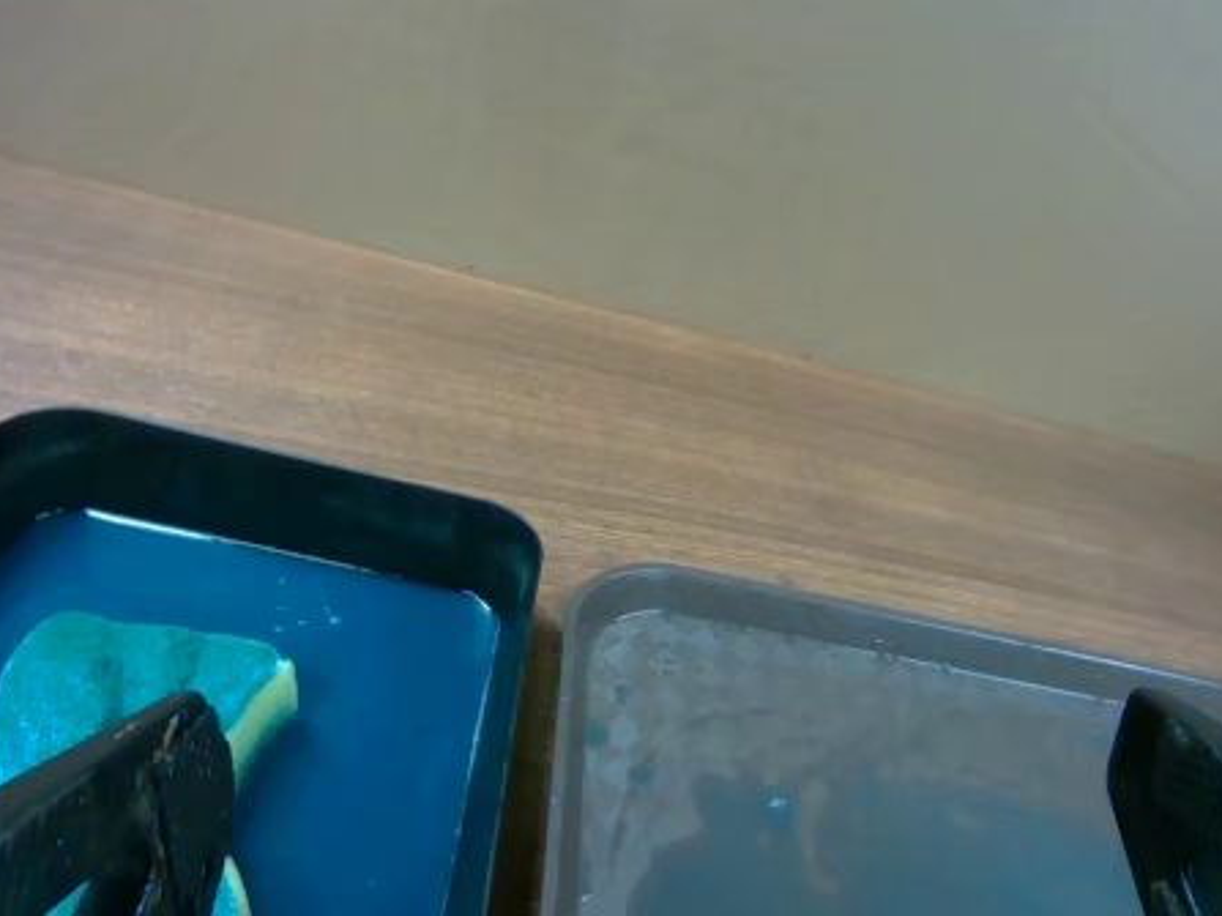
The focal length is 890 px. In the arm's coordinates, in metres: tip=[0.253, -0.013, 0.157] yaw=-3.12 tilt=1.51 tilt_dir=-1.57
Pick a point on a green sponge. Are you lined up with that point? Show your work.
Green sponge: at (88, 668)
Going straight down, the gripper lands: below the picture
Offset right in the picture ≈ -0.119 m
Offset up in the picture ≈ 0.104 m
Picture right, in the arm's axes = (cos(yaw), sin(yaw)) = (cos(-3.12), sin(-3.12)) = (-1.000, -0.022)
Picture up, in the arm's axes = (-sin(yaw), cos(yaw)) = (0.022, -1.000)
Move = offset right × picture right + offset up × picture up = -0.119 × (-1.000, -0.022) + 0.104 × (0.022, -1.000) = (0.121, -0.101) m
New position = tip + move = (0.253, -0.013) + (0.121, -0.101) = (0.374, -0.114) m
Distance to move = √(0.121² + (-0.101)²) = 0.158 m
Lined up (within 0.02 m)? 0.158 ≥ 0.02, so no
